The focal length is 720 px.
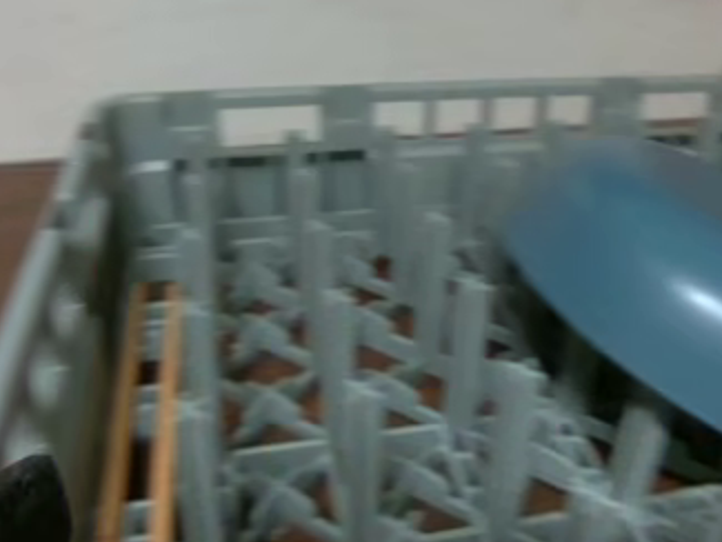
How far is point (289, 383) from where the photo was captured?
337mm

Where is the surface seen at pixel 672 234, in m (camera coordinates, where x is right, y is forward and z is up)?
(0.109, 0.245, 0.013)

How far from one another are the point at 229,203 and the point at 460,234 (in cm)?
14.8

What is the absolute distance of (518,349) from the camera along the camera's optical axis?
1.185ft

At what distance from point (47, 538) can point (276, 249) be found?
1.162 feet

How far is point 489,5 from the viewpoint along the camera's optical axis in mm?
594

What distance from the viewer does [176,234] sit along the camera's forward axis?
1.481 feet

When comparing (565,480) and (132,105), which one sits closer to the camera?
(565,480)

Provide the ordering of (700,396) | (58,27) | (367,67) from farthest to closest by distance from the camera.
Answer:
1. (367,67)
2. (58,27)
3. (700,396)

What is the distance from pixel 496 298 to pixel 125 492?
8.36 inches

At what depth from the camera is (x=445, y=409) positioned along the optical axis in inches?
12.19

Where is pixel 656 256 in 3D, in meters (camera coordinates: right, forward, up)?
(0.102, 0.242, 0.005)

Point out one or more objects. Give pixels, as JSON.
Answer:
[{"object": "chopsticks", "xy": [165, 456]}]

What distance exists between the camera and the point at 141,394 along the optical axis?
13.25 inches

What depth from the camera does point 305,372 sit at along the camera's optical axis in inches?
14.02

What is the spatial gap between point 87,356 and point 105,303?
0.055 meters

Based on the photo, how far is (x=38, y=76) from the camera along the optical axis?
54.7 cm

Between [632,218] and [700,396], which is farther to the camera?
[632,218]
